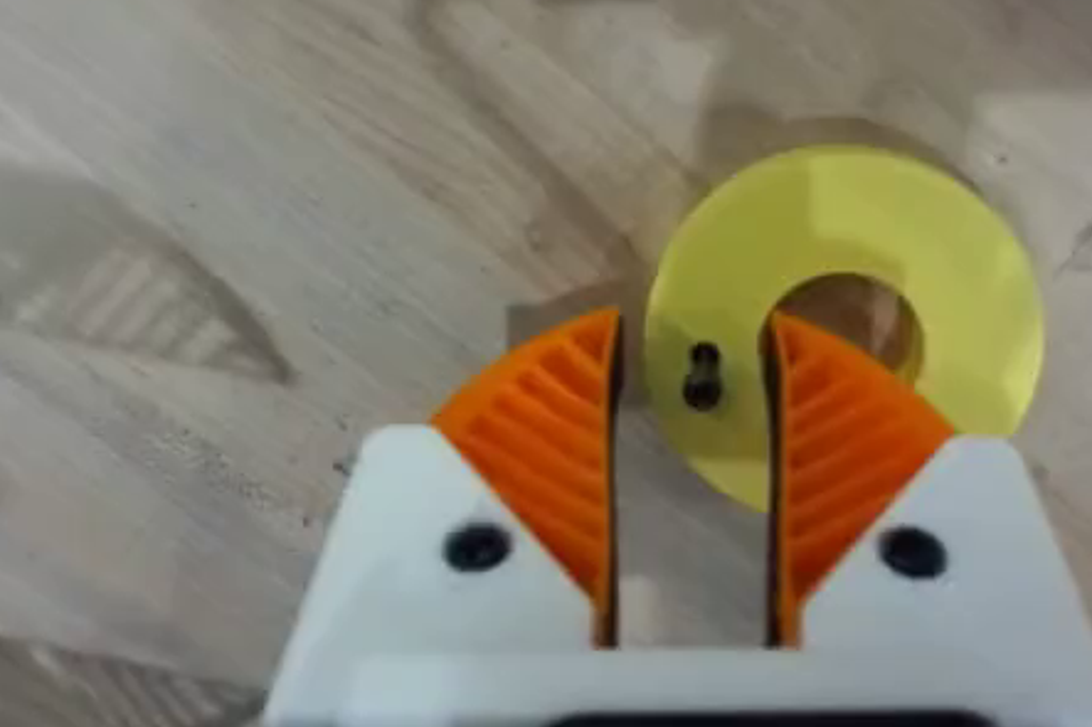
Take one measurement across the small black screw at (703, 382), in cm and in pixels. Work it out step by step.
Physical size ≈ 1.5 cm
Opposite edges: (703, 343), (703, 410)
Size in pixels = 410 − 343 = 67 px
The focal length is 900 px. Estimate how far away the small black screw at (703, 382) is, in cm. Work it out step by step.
Distance from the camera = focal length × physical size ÷ size in pixels = 900 × 1.5 ÷ 67 = 20.1 cm
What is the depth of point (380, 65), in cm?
20.7
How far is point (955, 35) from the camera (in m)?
0.199
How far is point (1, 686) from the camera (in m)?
0.264
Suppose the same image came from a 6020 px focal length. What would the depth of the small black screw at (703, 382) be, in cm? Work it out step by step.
Distance from the camera = focal length × physical size ÷ size in pixels = 6020 × 1.5 ÷ 67 = 134.8 cm
